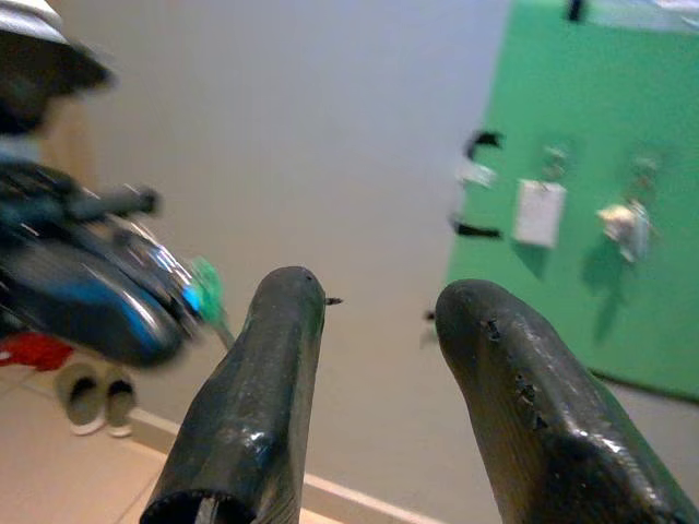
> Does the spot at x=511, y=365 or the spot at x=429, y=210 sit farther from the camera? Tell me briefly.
The spot at x=429, y=210 sits farther back.
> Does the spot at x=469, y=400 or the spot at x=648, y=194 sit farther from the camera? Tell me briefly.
The spot at x=648, y=194 sits farther back.
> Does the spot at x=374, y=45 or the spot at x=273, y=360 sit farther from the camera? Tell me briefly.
The spot at x=374, y=45 sits farther back.
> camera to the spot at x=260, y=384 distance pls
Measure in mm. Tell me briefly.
Roughly 61 mm from the viewpoint.
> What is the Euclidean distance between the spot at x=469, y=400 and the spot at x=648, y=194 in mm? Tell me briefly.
I get 527 mm.
